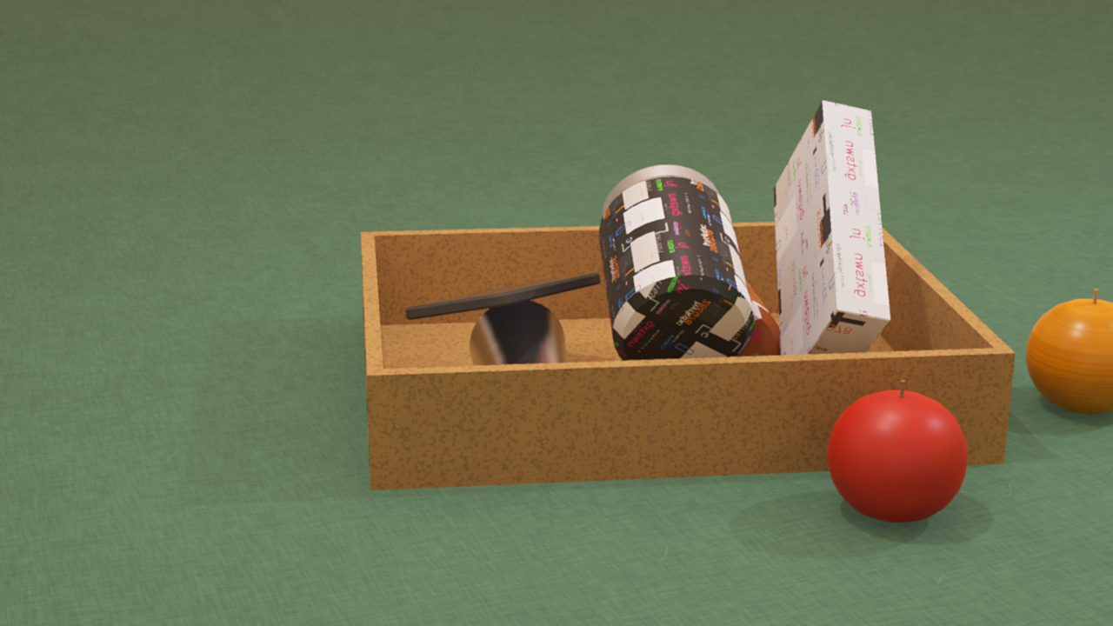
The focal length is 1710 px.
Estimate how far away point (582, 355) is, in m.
1.254
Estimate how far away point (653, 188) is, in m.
1.109
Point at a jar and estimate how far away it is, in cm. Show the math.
Position in the image: (673, 269)
Edge pixels: (603, 274), (739, 255)
Apparent size = √((739 - 603)² + (274 - 255)²) = 137 px
Physical size ≈ 8.7 cm
Distance from the camera = focal length × physical size / apparent size = 1710 × 8.7 / 137 = 108.6 cm
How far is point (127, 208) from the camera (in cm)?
162.6
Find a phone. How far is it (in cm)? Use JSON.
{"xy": [502, 296], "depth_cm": 106.4}
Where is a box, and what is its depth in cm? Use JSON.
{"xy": [830, 238], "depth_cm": 109.1}
